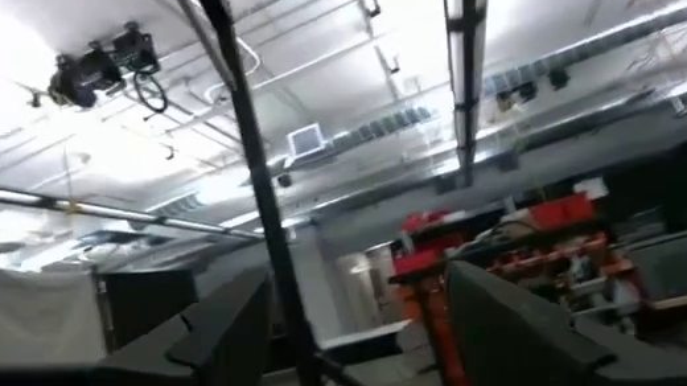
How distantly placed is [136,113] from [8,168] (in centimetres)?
114.7

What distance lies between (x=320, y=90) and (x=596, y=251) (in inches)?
89.28

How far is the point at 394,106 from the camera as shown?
386.0 cm

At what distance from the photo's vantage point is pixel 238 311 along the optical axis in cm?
7.4

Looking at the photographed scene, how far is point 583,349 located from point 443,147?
451.9 centimetres

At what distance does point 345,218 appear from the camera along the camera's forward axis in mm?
4611

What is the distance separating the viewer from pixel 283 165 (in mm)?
4077

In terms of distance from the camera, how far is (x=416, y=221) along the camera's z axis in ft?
11.677

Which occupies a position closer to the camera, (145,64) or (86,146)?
(145,64)

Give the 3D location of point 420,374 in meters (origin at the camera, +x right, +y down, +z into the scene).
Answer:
(0.419, 0.992, 2.343)

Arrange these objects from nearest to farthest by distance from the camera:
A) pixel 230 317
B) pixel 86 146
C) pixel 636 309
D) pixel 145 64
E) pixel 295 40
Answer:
pixel 230 317, pixel 636 309, pixel 145 64, pixel 295 40, pixel 86 146

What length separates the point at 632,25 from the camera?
11.121ft

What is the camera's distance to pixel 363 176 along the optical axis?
4.571m

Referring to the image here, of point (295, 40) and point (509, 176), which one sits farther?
point (509, 176)

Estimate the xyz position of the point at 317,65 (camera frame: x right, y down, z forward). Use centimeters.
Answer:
(-19.4, -93.3, 315.5)

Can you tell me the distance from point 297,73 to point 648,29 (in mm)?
2684

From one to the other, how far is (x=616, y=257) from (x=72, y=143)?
11.474 ft

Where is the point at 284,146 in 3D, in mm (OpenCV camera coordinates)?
(-556, -438, 4004)

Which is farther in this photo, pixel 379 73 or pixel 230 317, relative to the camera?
pixel 379 73

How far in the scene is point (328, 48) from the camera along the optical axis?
303.9 cm

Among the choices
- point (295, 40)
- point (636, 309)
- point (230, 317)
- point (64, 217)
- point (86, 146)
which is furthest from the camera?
point (64, 217)

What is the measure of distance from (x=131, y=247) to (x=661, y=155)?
4.945 metres

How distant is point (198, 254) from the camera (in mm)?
4719
